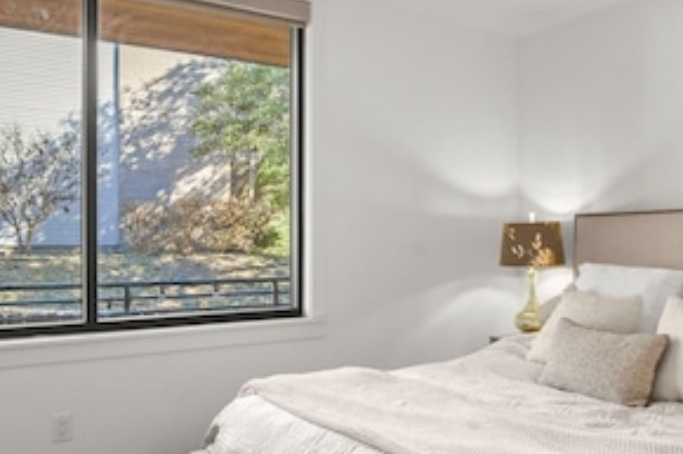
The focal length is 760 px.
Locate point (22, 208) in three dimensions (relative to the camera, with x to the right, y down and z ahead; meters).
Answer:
(-1.31, -0.08, 3.52)

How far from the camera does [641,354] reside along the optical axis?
8.46 feet

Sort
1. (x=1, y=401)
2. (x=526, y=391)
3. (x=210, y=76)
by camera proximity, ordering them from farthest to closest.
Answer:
(x=210, y=76)
(x=1, y=401)
(x=526, y=391)

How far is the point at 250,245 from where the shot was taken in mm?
4040

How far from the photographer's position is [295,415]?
8.50ft

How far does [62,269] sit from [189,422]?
2.91 feet

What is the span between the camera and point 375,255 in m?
4.23

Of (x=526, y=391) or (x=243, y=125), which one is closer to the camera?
(x=526, y=391)

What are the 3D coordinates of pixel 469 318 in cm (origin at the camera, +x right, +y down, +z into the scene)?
(79, 56, 456)

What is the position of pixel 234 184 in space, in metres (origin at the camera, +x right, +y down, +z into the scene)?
(-0.51, -0.21, 4.00)

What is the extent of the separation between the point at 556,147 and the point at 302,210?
5.15 ft

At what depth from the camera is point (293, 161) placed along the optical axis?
13.6ft

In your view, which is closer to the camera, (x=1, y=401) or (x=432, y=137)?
(x=1, y=401)

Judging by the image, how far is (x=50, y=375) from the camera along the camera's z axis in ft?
11.3

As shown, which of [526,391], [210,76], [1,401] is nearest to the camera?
[526,391]

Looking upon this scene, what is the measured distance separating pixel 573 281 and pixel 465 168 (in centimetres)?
98

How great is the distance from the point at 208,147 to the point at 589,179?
6.81 feet

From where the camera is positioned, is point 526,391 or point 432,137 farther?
point 432,137

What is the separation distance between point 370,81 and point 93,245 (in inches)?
65.0

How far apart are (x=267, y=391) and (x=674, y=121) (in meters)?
2.42

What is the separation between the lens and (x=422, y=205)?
4.39 metres

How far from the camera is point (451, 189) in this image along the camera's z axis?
450cm

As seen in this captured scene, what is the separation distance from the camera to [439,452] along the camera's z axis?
201 centimetres
